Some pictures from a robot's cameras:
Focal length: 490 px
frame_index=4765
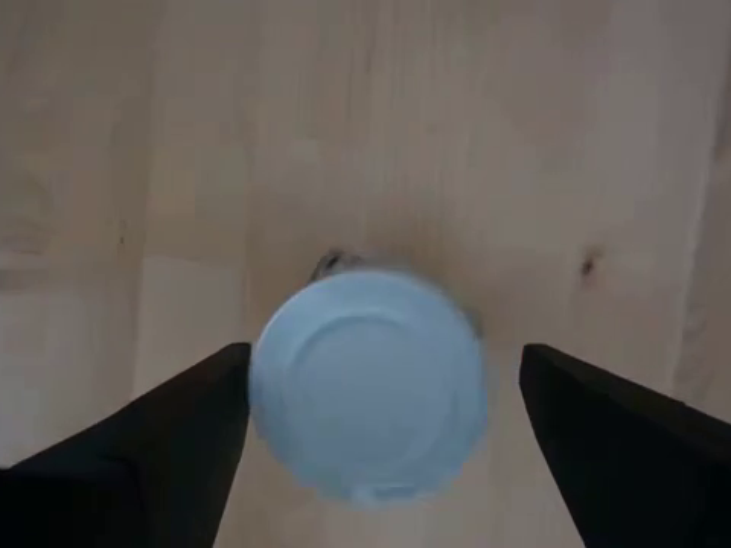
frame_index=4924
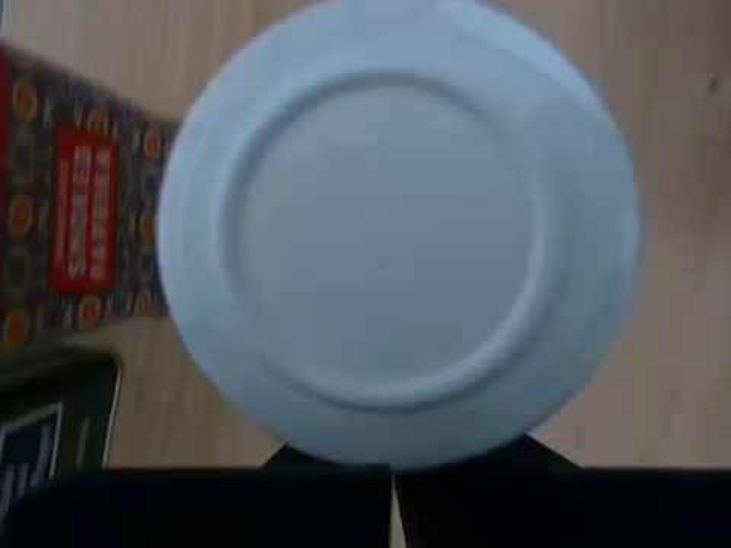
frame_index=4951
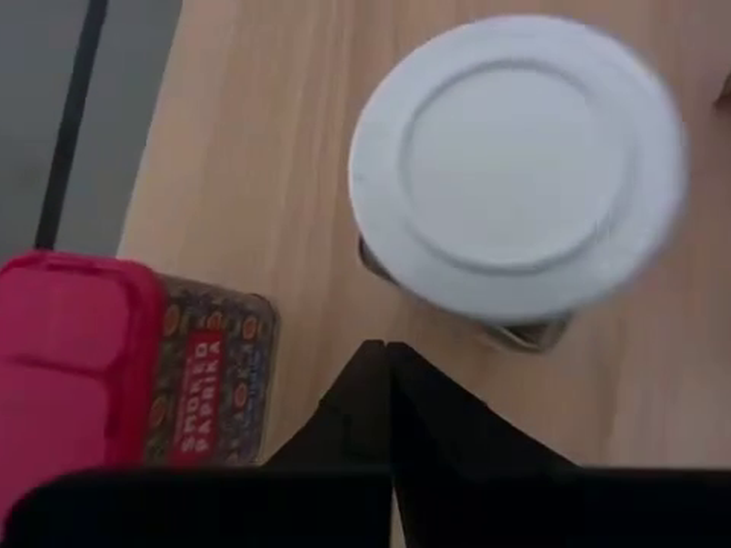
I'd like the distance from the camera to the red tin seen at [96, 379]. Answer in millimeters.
106
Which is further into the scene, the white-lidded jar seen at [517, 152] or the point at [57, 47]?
point at [57, 47]
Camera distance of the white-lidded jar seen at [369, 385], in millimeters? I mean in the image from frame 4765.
90
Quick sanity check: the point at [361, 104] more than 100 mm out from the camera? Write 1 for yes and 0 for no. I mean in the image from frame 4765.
1
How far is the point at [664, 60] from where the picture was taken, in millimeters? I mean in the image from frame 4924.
273
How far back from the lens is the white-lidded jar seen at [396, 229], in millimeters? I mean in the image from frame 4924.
64
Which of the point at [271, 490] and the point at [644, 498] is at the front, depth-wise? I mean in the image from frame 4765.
point at [644, 498]
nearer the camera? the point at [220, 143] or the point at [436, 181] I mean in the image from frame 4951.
point at [436, 181]
